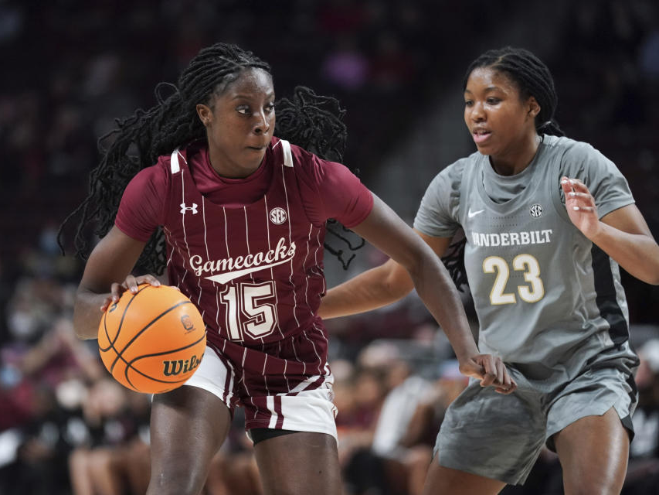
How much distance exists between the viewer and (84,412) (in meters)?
17.6

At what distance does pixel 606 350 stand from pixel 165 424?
170 cm

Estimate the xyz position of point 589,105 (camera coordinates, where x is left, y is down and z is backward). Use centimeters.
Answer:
(-292, -159, -2279)

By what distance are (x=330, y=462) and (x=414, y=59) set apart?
20098mm

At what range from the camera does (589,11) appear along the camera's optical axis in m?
24.7

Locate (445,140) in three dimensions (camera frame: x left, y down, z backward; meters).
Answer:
(-1.50, -1.38, -26.31)

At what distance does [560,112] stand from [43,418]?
7.62m

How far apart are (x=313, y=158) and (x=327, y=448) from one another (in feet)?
3.44

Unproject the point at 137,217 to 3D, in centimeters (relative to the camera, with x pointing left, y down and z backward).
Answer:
(67, -10, -703)

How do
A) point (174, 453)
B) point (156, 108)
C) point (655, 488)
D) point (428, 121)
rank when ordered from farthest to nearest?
point (428, 121) > point (655, 488) > point (156, 108) > point (174, 453)

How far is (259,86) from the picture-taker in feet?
23.0

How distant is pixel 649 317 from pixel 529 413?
32.9ft

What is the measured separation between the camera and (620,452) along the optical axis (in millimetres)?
6973

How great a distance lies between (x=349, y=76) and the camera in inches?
1040

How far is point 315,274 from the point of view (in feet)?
25.3

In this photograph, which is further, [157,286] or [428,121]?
[428,121]

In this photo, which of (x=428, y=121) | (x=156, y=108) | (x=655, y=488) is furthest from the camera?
(x=428, y=121)

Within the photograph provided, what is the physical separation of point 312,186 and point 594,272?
1.15m

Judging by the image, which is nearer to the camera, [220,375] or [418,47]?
[220,375]

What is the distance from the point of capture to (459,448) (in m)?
7.79

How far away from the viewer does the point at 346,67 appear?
2644 cm

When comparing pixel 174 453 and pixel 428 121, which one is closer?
pixel 174 453

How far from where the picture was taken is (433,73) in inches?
1060
